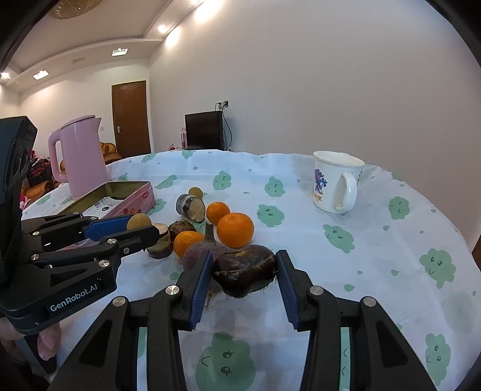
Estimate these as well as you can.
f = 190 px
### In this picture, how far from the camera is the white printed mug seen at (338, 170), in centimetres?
I'd estimate 26.4 cm.

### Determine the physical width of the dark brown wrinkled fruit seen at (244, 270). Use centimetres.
Around 3.8 cm across.

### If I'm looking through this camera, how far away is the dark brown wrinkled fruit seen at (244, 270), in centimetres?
Looks like 9.9 cm.

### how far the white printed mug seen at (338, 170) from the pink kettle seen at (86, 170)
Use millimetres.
I get 586 mm.

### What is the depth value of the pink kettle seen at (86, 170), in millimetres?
357 mm or so.

